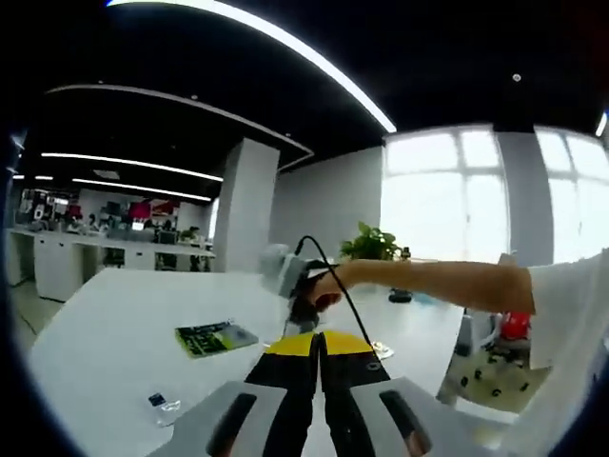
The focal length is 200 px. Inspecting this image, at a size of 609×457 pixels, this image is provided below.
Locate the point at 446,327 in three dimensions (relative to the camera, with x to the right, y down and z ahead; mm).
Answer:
(403, 264, 475)

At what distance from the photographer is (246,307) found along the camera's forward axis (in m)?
0.573

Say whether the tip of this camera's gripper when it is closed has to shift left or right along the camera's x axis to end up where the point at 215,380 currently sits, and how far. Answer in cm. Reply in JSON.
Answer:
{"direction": "left", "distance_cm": 14.1}

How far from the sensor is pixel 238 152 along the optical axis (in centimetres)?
277.5

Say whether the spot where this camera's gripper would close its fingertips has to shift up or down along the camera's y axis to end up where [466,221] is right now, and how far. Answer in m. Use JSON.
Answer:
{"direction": "up", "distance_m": 0.262}

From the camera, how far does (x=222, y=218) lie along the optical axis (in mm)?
2836

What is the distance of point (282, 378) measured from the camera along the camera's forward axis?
0.066m

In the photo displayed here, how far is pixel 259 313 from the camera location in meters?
0.545

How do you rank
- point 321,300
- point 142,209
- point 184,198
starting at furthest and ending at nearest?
point 184,198 > point 142,209 > point 321,300

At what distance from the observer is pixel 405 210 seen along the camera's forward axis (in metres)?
2.316

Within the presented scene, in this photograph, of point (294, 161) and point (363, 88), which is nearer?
point (363, 88)

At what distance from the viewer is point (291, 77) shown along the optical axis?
1.738 meters

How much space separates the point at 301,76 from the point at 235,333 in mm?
2446

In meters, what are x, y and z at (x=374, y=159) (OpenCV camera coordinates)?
(0.865, -1.160, 2.647)

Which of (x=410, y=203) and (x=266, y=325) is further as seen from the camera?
(x=410, y=203)

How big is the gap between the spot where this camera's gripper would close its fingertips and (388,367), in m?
0.287

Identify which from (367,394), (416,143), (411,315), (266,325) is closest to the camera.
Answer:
(367,394)

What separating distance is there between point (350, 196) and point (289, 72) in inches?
75.45

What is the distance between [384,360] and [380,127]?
303.9cm

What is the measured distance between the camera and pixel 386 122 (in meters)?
2.004

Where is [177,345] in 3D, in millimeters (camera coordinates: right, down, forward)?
(-254, 194, 273)

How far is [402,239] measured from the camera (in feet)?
7.614

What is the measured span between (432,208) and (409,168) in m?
0.621

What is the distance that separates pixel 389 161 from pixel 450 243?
4.476ft

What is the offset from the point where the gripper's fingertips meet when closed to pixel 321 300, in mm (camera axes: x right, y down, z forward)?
(14, 48, 198)

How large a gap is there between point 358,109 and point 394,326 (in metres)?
2.640
